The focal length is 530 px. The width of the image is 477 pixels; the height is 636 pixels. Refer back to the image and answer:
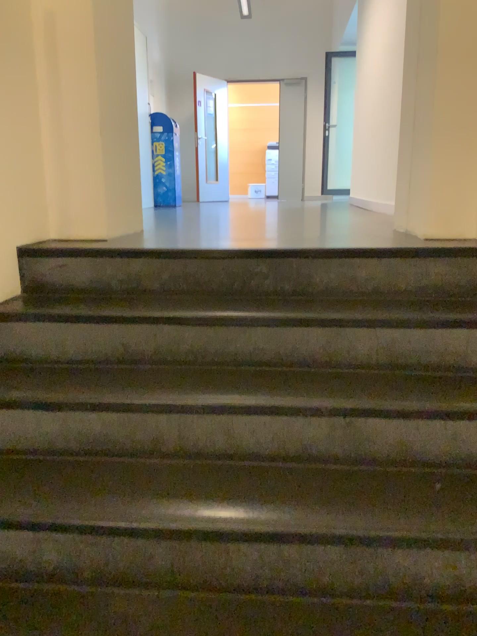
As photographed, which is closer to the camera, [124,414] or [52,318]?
[124,414]

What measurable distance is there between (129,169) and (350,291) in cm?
123

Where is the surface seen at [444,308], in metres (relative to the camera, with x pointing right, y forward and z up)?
(0.65, 1.67, 0.01)

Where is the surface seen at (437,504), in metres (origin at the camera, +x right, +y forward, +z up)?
(0.45, 1.19, -0.43)

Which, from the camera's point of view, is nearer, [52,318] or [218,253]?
[52,318]

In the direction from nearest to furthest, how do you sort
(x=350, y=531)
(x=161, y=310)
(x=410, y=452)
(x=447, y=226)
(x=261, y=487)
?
(x=350, y=531), (x=261, y=487), (x=410, y=452), (x=161, y=310), (x=447, y=226)

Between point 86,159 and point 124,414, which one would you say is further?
point 86,159

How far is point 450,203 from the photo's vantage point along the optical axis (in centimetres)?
195

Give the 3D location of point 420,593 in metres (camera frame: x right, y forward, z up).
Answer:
(0.39, 1.13, -0.60)

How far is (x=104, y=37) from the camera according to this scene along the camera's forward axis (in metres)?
2.19

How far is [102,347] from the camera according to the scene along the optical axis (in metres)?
1.65

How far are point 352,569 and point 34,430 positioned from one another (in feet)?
2.90

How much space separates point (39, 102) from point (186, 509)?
164 centimetres

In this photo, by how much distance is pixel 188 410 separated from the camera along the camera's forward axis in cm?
139

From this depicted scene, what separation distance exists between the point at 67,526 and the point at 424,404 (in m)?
0.91

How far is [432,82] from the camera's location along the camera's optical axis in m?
1.99

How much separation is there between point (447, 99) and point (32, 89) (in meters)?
1.51

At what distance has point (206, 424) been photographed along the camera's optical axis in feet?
4.57

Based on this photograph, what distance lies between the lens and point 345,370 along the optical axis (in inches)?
60.8

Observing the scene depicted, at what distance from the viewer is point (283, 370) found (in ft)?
5.07

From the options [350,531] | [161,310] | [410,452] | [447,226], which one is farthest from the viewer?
[447,226]

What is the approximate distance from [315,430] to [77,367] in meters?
0.72

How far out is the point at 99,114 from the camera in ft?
6.91
